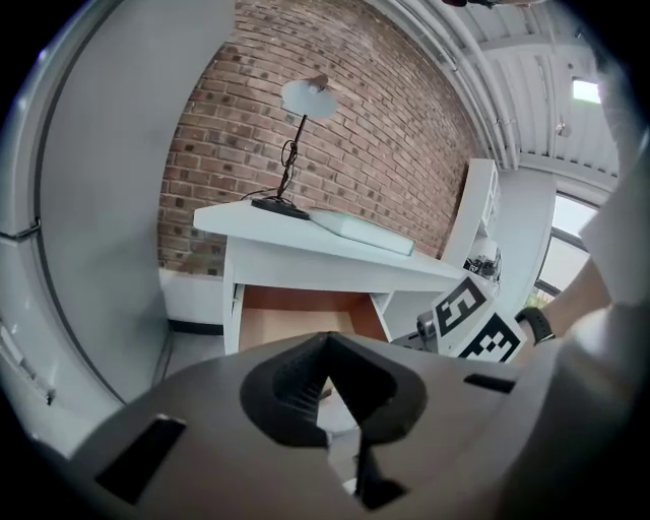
Does the camera see the point at x=240, y=138 at a greater distance than the drawer seen at x=378, y=317?
Answer: Yes
The point at x=288, y=314 — depth? Report lengths in mm. No need to be exact.
Answer: 323 millimetres
Determine the distance from the drawer seen at x=378, y=317 to the point at x=407, y=245. Report lengths in mm. No need to be exact.
Answer: 165 millimetres
Depth reading at the point at x=440, y=171? Report lengths in mm. No need to be exact.
Answer: 1018 millimetres
Farther one, the point at x=263, y=271 or the point at x=460, y=266?
Answer: The point at x=460, y=266
